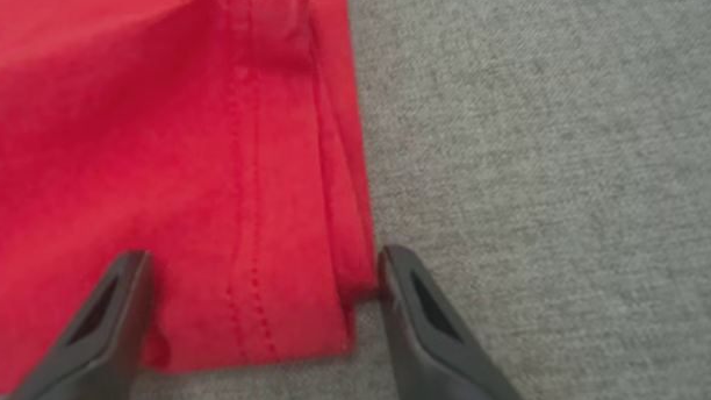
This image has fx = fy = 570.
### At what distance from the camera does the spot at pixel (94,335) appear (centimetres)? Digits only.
7.8

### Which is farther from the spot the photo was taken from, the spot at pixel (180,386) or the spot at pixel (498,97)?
spot at pixel (498,97)

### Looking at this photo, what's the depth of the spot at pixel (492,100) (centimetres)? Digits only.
12.1

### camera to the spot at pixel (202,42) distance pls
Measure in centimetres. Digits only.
11.1

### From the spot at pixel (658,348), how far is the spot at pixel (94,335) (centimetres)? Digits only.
8.6

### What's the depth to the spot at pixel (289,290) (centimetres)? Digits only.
9.5

